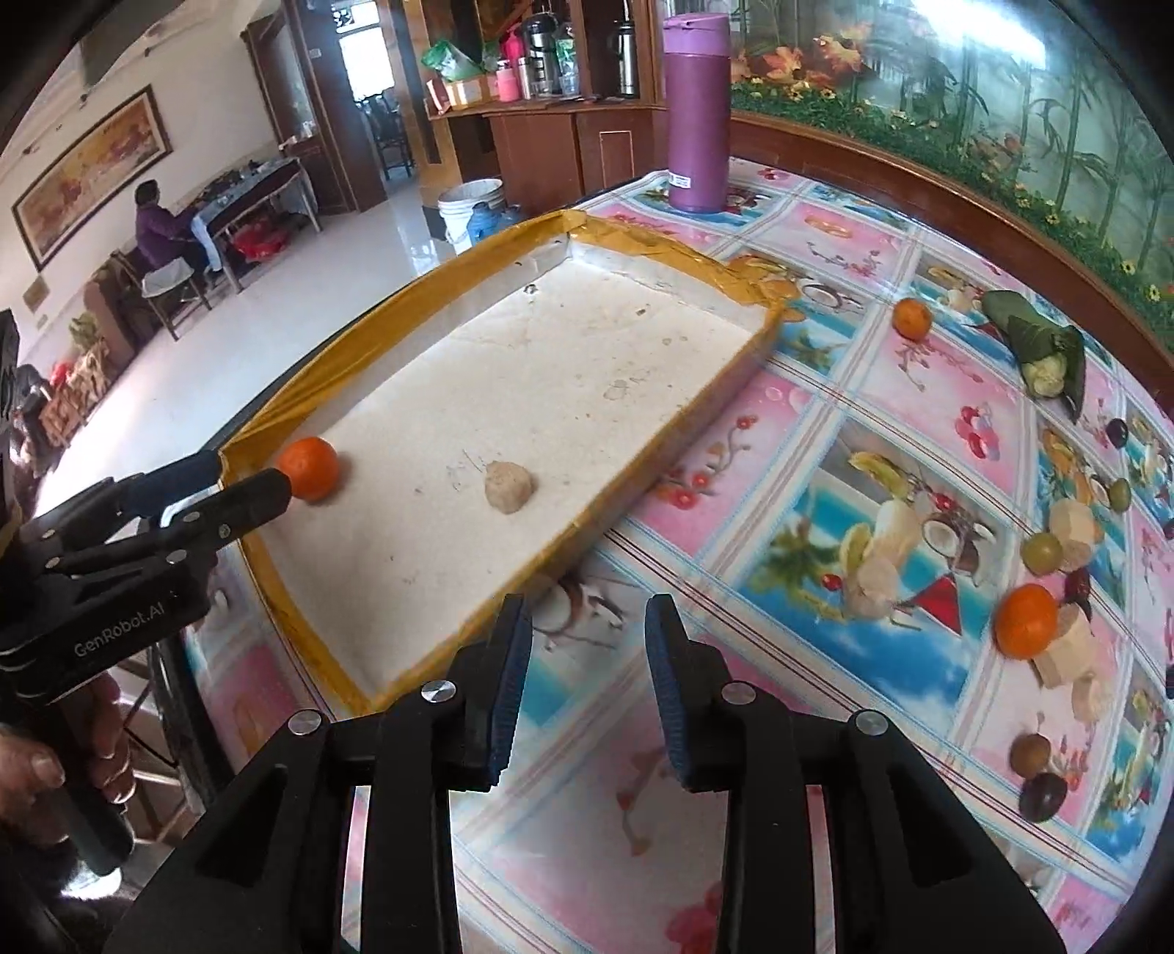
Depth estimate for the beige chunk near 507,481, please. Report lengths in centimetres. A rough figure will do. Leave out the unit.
20
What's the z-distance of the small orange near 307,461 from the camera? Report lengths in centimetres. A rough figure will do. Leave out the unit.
21
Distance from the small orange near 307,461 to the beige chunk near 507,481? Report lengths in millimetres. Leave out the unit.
112
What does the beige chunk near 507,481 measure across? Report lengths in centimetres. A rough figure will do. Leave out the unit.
2
